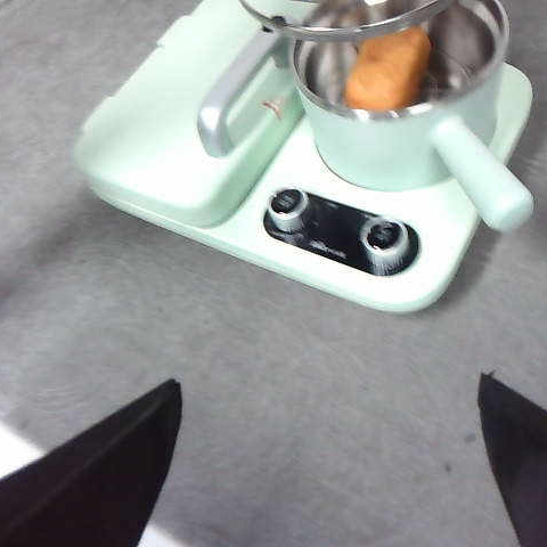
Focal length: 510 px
| the orange-brown potato at (384,80) left or right of hand | Right |
| the handle at (500,198) in-plane TCP correction | Right: 4.1 inches, up: 0.0 inches |
| fingertip advance needed to reach the orange-brown potato at (384,80) | 11.2 inches |
| Cam-frame fingertip up/down to face the orange-brown potato at (384,80) | Up |
| tool tip to the handle at (500,198) along axis | 8.0 inches |
